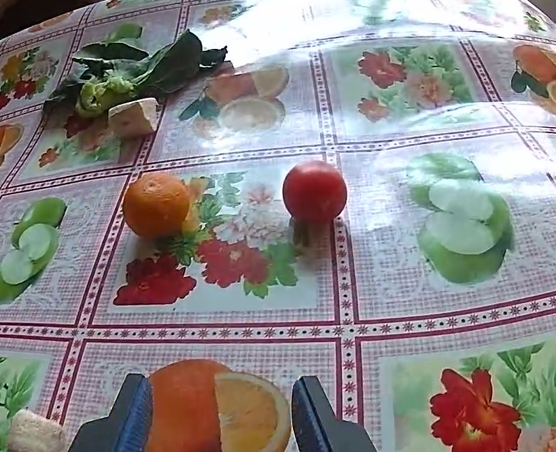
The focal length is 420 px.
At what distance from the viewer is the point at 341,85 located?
28.8 cm

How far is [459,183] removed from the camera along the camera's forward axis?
208 millimetres

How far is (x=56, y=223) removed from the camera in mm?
240

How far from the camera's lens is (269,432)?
140mm

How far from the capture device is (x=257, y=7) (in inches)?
15.06

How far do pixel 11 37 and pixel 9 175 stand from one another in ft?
0.910

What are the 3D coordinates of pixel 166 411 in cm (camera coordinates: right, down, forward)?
(-4.3, 7.3, 14.9)

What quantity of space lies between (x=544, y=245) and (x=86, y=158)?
29.6 centimetres

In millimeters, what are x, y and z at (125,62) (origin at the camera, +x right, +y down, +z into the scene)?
(-134, -154, 346)

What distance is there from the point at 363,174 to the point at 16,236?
22.3cm

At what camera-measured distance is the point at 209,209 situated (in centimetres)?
22.8

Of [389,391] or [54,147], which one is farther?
[54,147]

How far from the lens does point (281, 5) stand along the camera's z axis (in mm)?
376

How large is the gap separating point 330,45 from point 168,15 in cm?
19.1

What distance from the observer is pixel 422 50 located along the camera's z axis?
0.297 metres

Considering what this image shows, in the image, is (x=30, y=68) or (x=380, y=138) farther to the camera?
(x=30, y=68)

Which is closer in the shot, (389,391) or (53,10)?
(389,391)

